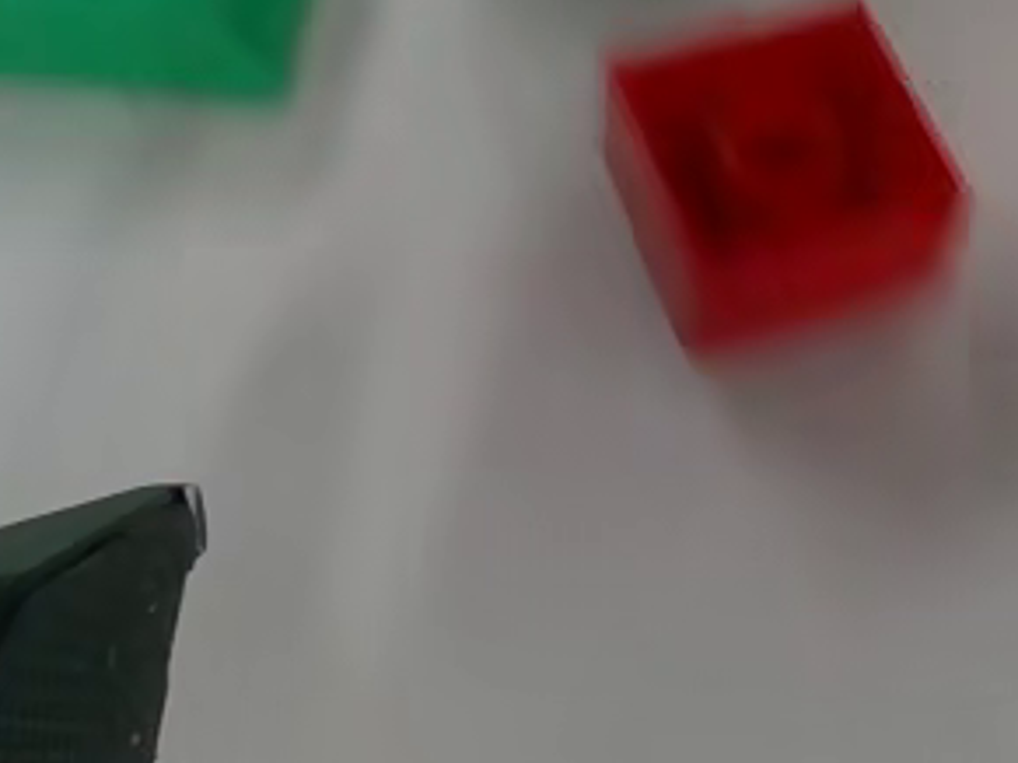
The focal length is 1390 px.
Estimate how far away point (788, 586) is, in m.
0.152
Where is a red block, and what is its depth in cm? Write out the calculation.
Position in the image: (781, 166)
Edges: (630, 222), (933, 126)
Size in the image = √((933 - 630)² + (222 - 126)²) = 318 px
Physical size ≈ 3.7 cm
Depth = focal length · physical size / size in the image = 1390 · 3.7 / 318 = 16.2 cm
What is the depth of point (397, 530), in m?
0.155
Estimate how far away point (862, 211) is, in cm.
15.6
